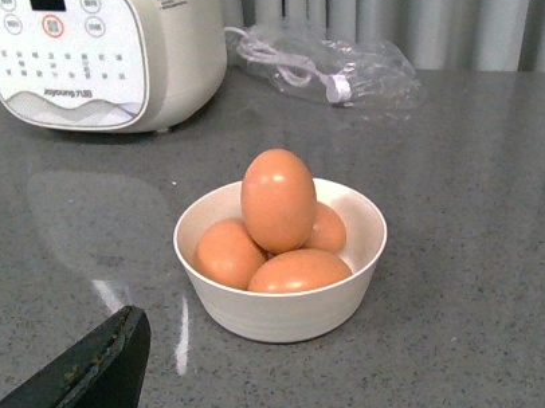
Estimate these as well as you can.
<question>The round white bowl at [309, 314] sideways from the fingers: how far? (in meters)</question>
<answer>Left 0.010 m</answer>
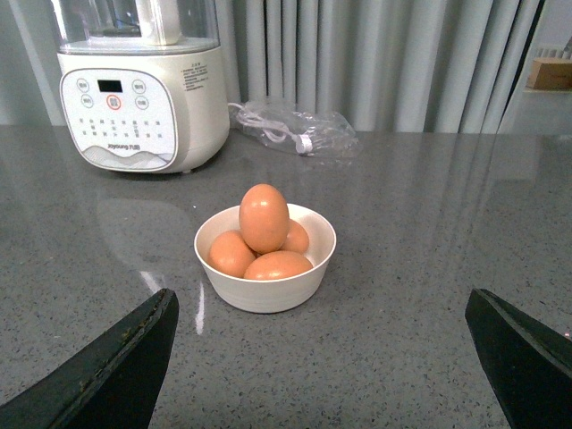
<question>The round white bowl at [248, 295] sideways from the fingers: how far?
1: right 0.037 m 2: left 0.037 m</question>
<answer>2: left 0.037 m</answer>
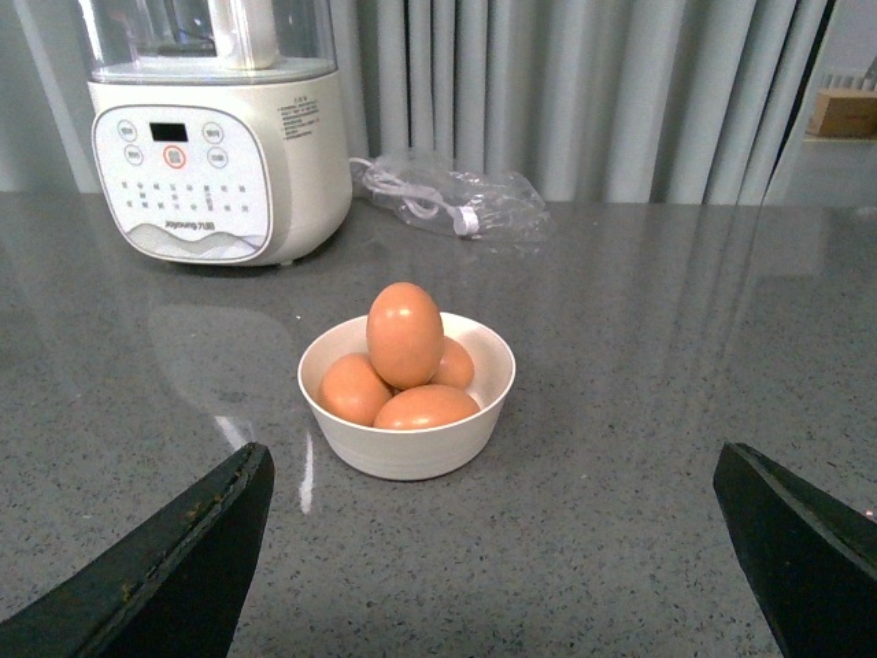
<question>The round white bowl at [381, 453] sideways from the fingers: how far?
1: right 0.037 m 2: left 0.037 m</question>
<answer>2: left 0.037 m</answer>
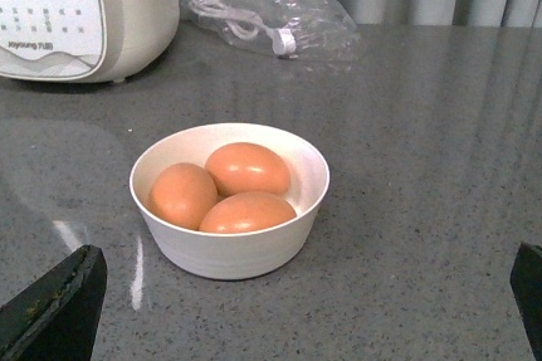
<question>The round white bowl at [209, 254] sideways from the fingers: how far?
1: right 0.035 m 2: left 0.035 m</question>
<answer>2: left 0.035 m</answer>
